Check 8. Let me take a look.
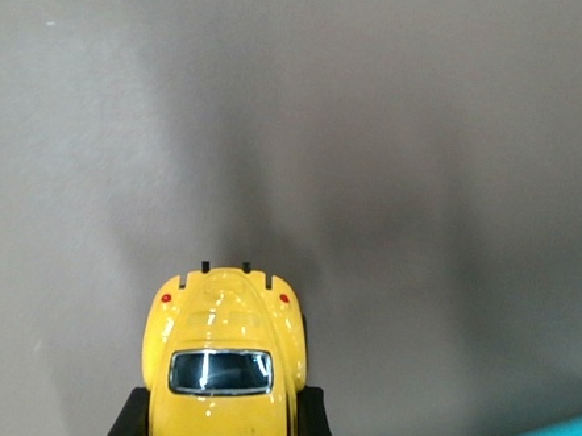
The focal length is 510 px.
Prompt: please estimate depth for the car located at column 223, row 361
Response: Approximately 13.4 cm

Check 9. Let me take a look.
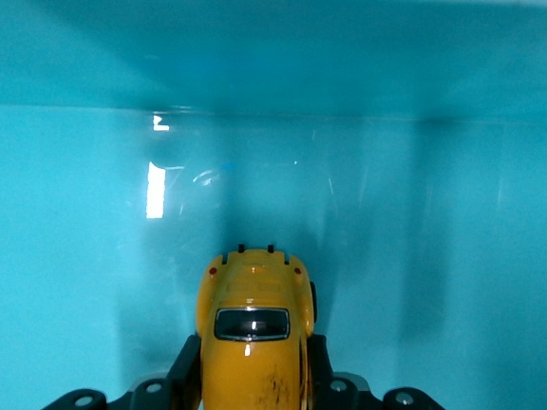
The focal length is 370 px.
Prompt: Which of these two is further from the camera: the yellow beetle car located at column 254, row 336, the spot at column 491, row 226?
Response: The spot at column 491, row 226

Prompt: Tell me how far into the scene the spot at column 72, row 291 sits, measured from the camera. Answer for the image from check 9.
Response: Approximately 15.4 cm

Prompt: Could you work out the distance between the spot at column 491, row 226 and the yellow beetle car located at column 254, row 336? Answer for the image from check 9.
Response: Approximately 12.1 cm

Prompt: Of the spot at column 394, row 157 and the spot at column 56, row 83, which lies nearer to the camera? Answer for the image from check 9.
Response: The spot at column 56, row 83

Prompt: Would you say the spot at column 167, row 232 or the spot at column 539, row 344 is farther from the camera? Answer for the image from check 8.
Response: The spot at column 539, row 344

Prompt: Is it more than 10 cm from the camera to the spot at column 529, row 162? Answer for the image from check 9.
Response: Yes

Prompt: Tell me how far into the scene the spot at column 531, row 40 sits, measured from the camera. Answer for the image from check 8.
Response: Approximately 24.8 cm

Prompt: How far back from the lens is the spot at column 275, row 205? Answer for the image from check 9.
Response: Approximately 15.7 cm

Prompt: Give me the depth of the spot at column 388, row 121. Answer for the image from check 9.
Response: Approximately 15.7 cm

